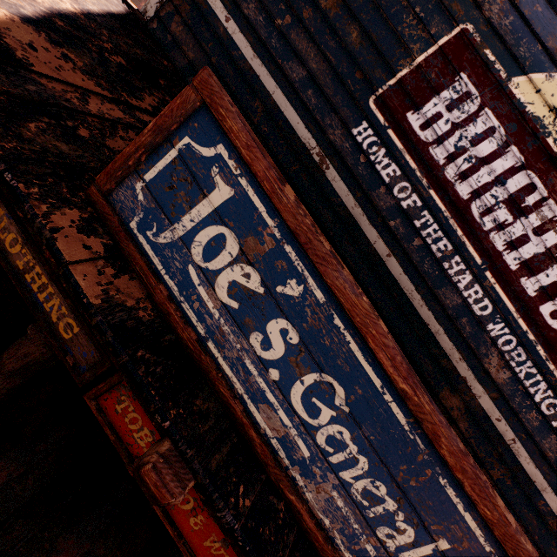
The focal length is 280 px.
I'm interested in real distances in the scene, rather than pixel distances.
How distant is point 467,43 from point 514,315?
269 cm

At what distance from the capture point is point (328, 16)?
113 inches

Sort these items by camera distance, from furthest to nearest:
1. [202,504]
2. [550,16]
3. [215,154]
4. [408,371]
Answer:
[550,16] > [202,504] > [215,154] > [408,371]

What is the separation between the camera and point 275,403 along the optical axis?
138cm

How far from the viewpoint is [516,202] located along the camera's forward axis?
2.70 metres

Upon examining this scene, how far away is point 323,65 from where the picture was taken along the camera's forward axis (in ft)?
9.71

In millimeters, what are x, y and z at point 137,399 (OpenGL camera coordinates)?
(-821, -705, -1617)

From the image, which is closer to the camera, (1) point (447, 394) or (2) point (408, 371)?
(2) point (408, 371)

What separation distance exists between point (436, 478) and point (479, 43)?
359 centimetres

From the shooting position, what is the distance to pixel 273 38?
3.04 metres

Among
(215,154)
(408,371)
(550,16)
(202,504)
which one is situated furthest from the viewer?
(550,16)

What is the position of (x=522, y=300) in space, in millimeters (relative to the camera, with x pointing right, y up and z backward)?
(2452, -223, -2797)

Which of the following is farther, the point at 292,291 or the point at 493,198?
the point at 493,198

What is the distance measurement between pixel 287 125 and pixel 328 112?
458 mm

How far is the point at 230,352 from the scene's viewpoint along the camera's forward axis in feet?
4.61

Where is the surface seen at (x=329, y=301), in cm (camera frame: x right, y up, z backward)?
(23, -10, -126)

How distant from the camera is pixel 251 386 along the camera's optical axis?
140 centimetres

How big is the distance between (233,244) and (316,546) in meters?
1.57

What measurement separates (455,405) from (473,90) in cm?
322

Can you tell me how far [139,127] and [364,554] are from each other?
3.04 m

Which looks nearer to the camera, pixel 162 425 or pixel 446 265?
pixel 162 425

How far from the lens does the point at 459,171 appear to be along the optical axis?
280 centimetres

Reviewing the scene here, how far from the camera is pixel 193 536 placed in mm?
1647
